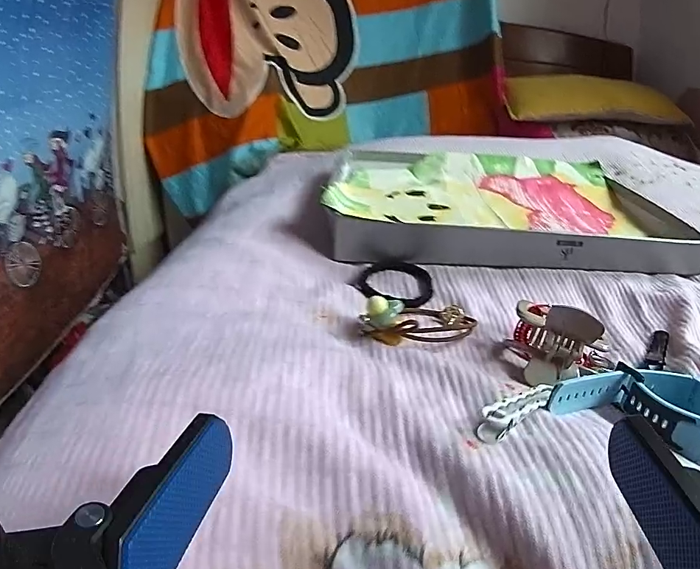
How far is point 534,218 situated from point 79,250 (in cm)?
98.7

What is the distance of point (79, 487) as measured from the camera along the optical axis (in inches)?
5.21

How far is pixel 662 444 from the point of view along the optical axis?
3.07 inches

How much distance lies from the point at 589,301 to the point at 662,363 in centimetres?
8.4

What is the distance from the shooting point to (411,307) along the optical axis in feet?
0.946

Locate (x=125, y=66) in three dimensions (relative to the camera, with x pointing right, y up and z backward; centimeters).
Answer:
(-71.4, 65.5, -115.7)

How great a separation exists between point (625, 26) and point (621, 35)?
0.048 meters

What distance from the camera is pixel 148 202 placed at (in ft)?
4.655

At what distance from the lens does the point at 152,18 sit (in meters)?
1.225

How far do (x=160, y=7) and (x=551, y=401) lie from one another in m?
1.631

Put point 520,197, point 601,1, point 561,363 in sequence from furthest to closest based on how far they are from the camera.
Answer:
point 601,1 > point 520,197 > point 561,363

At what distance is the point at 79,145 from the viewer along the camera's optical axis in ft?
2.950

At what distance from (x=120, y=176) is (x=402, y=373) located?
1.330m

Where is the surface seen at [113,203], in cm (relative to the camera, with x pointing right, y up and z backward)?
(-66.4, 22.0, -112.8)

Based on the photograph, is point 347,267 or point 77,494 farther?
point 347,267

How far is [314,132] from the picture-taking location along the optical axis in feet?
4.701

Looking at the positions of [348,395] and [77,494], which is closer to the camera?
[77,494]

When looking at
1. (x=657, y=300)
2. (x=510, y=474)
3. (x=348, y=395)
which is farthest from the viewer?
(x=657, y=300)

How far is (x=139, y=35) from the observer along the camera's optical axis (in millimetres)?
1183

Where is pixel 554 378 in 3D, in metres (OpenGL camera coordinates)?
(0.108, -0.051, -0.221)

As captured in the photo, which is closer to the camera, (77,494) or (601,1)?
(77,494)

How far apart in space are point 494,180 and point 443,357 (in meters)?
0.346

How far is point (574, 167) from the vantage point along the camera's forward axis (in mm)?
528
